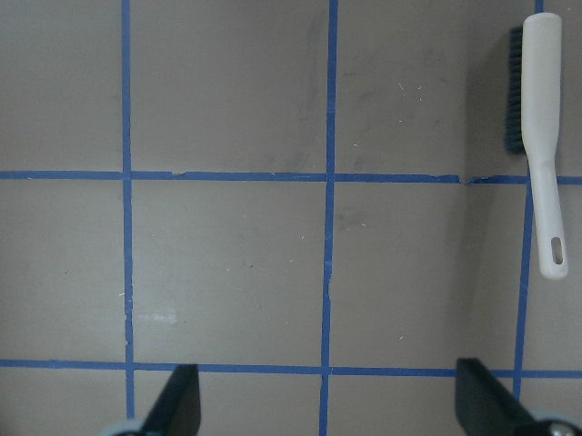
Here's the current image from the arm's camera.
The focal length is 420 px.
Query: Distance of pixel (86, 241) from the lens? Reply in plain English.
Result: In camera coordinates, pixel (86, 241) has a depth of 0.514m.
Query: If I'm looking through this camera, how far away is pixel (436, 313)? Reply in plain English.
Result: The camera sees pixel (436, 313) at a depth of 0.512m.
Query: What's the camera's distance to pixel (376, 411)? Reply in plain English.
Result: In this image, the depth of pixel (376, 411) is roughly 0.527m.
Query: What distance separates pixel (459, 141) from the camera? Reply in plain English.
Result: Pixel (459, 141) sits 0.491m from the camera.
